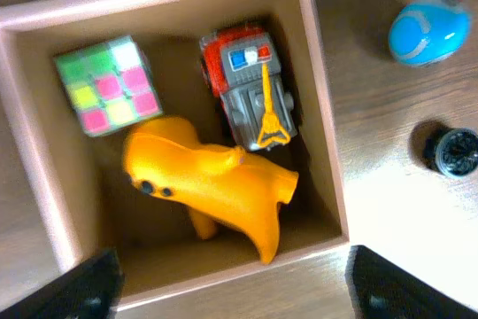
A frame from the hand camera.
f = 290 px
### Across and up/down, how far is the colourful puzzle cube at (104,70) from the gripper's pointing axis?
99 mm to the left, then 39 mm up.

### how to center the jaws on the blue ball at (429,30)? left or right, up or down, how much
166 mm to the right, then 65 mm up.

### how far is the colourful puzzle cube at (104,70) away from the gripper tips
183 mm.

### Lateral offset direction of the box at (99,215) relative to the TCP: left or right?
Left.

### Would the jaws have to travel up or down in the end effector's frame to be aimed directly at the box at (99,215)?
Down.

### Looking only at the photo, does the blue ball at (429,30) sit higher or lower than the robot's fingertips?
Higher.

